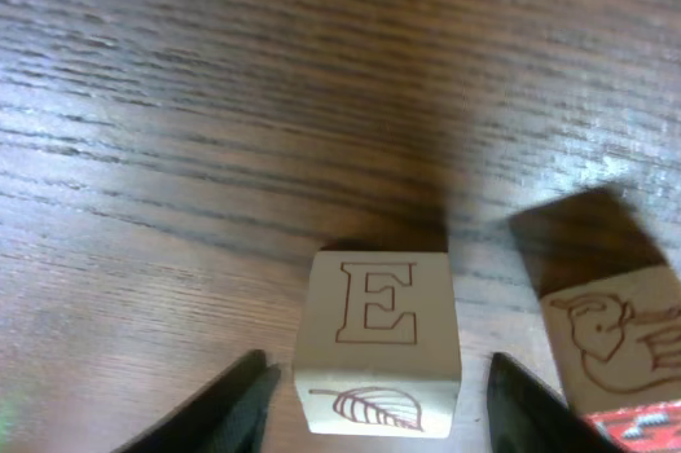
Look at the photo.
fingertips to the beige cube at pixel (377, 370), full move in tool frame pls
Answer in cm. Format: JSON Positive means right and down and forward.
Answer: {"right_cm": 0.1, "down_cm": -1.8, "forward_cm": -1.7}
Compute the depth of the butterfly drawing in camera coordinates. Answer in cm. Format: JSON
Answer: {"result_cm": 7.7}
